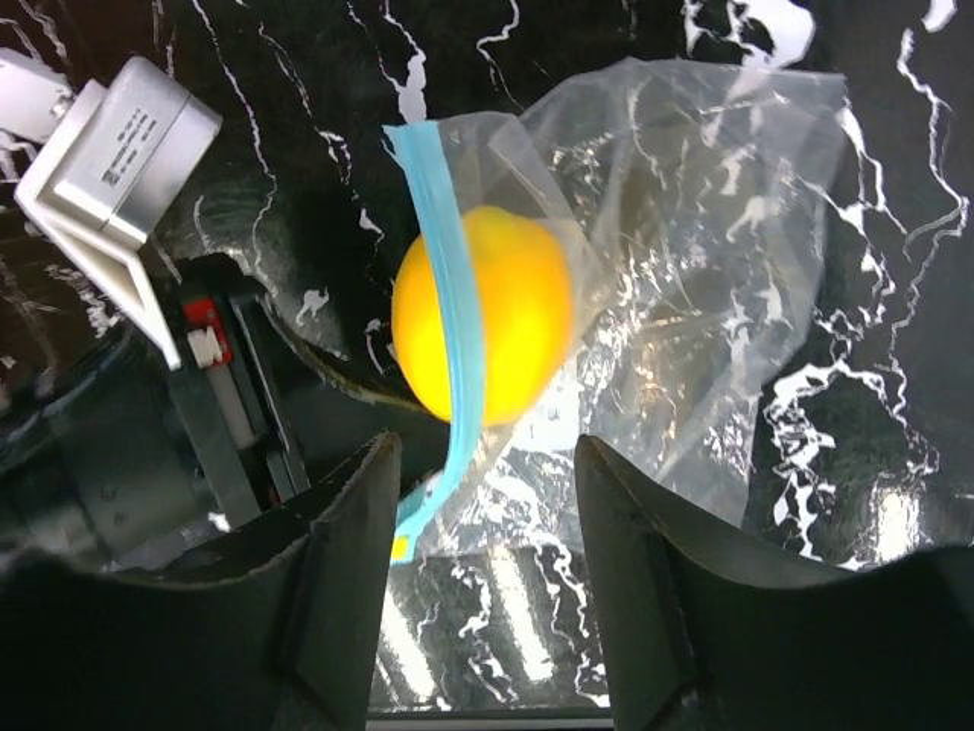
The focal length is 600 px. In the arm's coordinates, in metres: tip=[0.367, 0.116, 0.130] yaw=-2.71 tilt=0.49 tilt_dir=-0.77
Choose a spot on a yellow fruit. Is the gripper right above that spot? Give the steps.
Yellow fruit: at (522, 273)
Spot straight below the gripper: (518, 363)
Offset right in the image ≈ 0.000 m
Offset up in the image ≈ 0.028 m
Image right, in the arm's axes = (cos(yaw), sin(yaw)) = (cos(-2.71), sin(-2.71)) = (-0.908, -0.418)
Image up, in the arm's axes = (-sin(yaw), cos(yaw)) = (0.418, -0.908)
Move = offset right × image right + offset up × image up = 0.000 × (-0.908, -0.418) + 0.028 × (0.418, -0.908) = (0.012, -0.025) m
Goal = tip + move = (0.367, 0.116) + (0.012, -0.025) = (0.379, 0.091) m
Distance to move = √(0.012² + (-0.025)²) = 0.028 m
Lined up (within 0.02 m)? 0.028 ≥ 0.02, so no
